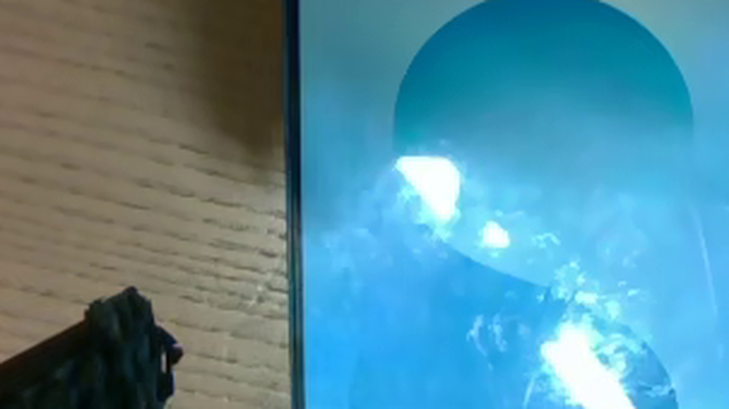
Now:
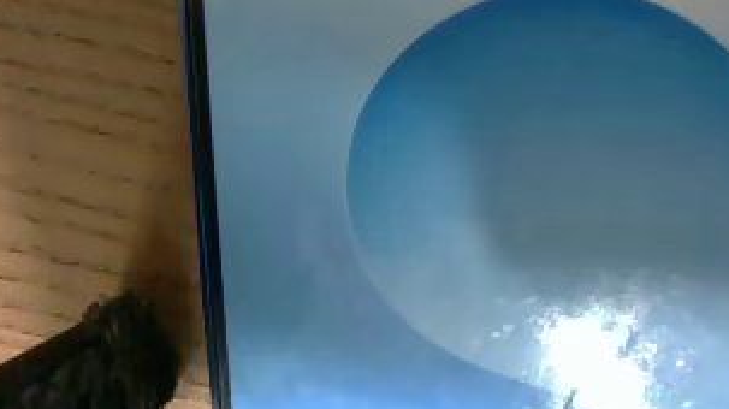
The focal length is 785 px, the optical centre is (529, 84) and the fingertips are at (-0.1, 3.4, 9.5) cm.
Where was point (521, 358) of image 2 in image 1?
[513, 259]
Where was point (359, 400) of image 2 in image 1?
[396, 293]
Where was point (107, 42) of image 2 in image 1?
[227, 30]
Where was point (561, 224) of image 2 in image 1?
[540, 156]
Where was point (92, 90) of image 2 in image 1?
[215, 64]
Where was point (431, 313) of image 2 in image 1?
[449, 224]
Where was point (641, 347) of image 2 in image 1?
[598, 249]
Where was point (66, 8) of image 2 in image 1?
[198, 7]
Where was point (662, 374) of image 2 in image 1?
[614, 270]
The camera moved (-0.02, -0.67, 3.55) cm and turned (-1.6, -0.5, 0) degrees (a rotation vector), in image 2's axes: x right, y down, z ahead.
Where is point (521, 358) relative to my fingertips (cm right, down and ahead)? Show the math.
Match in image 1: (513, 259)
Lens distortion: small
With the camera's turn undone = (513, 259) rotated by (1.6, 0.5, 0) degrees = (520, 236)
Disparity in y = 236 − 358 = -122 px
Pixels from centre = 236 − 84 = 152 px
Depth = (focal length × move down − pixels from centre × move ahead) ÷ disparity = (785 × (-0.67) − 152 × 3.55) ÷ (-122) = (-525.95 − 539.6) ÷ (-122) = -1065.55 ÷ (-122) = 8.7 cm
Right of the camera = (x − centre x) × depth ÷ focal length = (521 − 529) × 8.7 ÷ 785 = -0.1 cm
Down from the camera = (y − centre y) × depth ÷ focal length = (358 − 84) × 8.7 ÷ 785 = 3.0 cm
From the fingertips = (right, down, depth) − fingertips = (-0.1, 3.0, 8.7) − (-0.1, 3.4, 9.5) = (0.0, -0.4, -0.8) cm
Between the fingers? yes
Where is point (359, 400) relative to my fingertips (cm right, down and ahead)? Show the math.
Match in image 1: (396, 293)
Lens distortion: small
With the camera's turn undone = (396, 293) rotated by (1.6, 0.5, 0) degrees = (404, 269)
Disparity in y = 269 − 400 = -131 px
Pixels from centre = 269 − 84 = 185 px
Depth = (focal length × move down − pixels from centre × move ahead) ÷ disparity = (785 × (-0.67) − 185 × 3.55) ÷ (-131) = (-525.95 − 656.75) ÷ (-131) = -1182.7 ÷ (-131) = 9.0 cm
Right of the camera = (x − centre x) × depth ÷ focal length = (359 − 529) × 9.0 ÷ 785 = -1.9 cm
Down from the camera = (y − centre y) × depth ÷ focal length = (400 − 84) × 9.0 ÷ 785 = 3.6 cm
From the fingertips = (right, down, depth) − fingertips = (-1.9, 3.6, 9.0) − (-0.1, 3.4, 9.5) = (-1.8, 0.2, -0.5) cm
Between the fingers? yes
